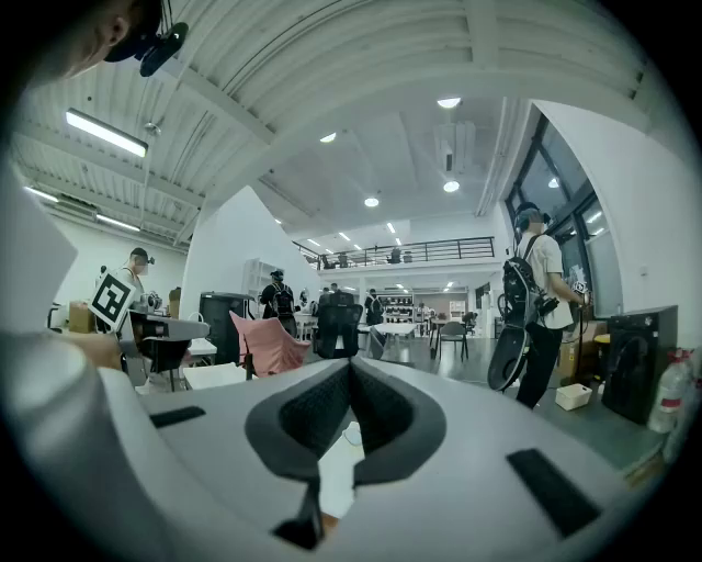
**Question:** I'm trying to figure out how much farther back the point at <380, 287> is than the point at <199, 243>. Any idea? Tell me briefly.
**Answer:** I'd say 575 cm.

**Question:** Please report the distance between the lens and the point at <328, 179>. Tell me briefly.
**Answer:** Its depth is about 559 cm.

**Question:** Where along the depth axis is the point at <320, 179>, counting from the camera? Tell me briefly.
**Answer:** Estimated at 559 cm.

**Question:** distance from camera to the point at <236, 371>? Tell me briefly.
**Answer:** 94 cm or so.

**Question:** I'd like the distance from the camera to the point at <399, 193>. Tell me briefly.
**Answer:** 597 cm from the camera.

**Question:** Tell me the distance from the camera to the point at <370, 268>. Tell me briefly.
**Answer:** It's about 660 cm away.

